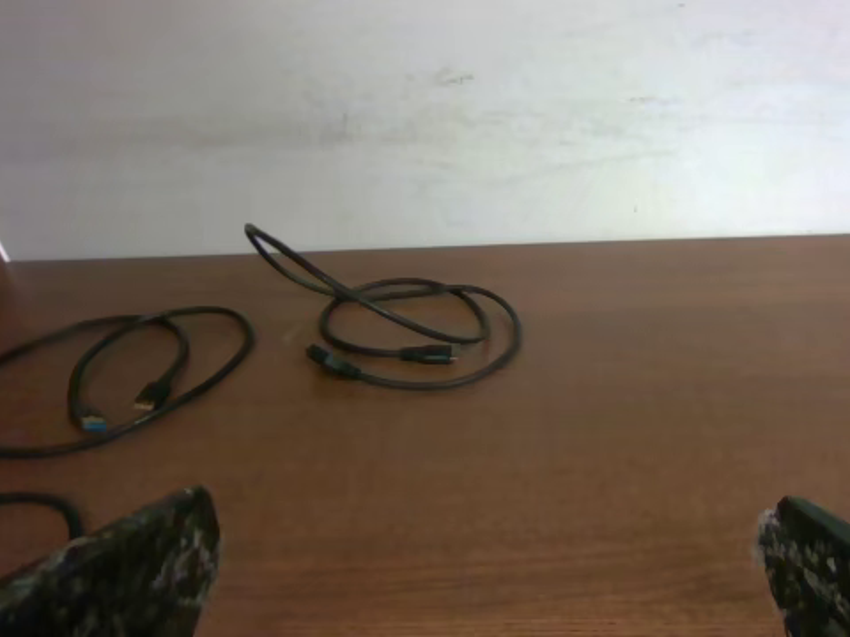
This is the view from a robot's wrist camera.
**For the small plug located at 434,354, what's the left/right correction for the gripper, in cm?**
left by 5.3

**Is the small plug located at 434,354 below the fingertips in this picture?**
no

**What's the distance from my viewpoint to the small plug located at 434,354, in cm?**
44.2

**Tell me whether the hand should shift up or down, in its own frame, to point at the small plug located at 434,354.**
down

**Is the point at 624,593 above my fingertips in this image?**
no

